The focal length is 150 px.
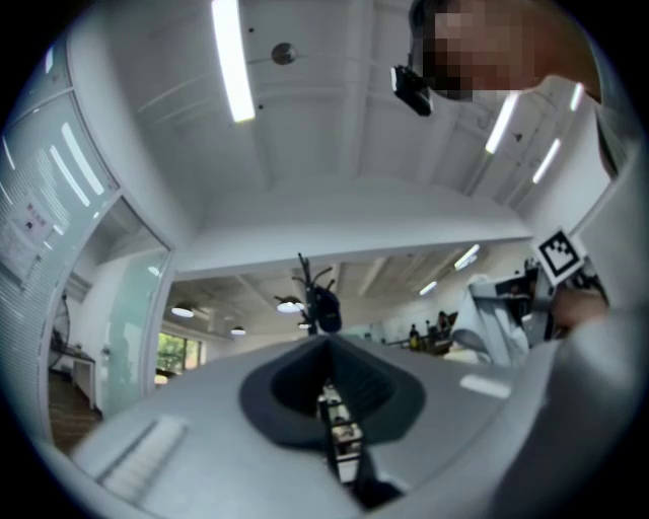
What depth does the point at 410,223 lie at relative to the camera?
1.931m

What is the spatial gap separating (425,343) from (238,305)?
6365mm

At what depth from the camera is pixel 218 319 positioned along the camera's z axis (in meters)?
3.828

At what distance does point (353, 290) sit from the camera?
633.3 centimetres

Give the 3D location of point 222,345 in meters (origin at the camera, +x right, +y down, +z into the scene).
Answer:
(-4.204, 3.516, 5.068)

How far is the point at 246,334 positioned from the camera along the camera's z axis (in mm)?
5412

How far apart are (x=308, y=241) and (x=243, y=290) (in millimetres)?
3978

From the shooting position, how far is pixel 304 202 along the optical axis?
2147 millimetres

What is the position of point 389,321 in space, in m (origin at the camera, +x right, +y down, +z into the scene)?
(2.821, 2.735, 6.114)

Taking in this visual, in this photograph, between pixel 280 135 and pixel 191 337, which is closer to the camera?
pixel 280 135

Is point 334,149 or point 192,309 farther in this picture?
point 192,309

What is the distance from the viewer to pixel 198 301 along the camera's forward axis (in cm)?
387.8

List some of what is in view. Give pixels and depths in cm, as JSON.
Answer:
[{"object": "coat rack", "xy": [306, 281], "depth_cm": 86.3}]

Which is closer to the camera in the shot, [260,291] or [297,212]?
[297,212]

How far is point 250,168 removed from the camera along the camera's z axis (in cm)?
194.9

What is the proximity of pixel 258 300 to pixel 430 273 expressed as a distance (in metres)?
6.775

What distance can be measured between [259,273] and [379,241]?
3.718m

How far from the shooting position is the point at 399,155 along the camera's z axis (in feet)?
7.259
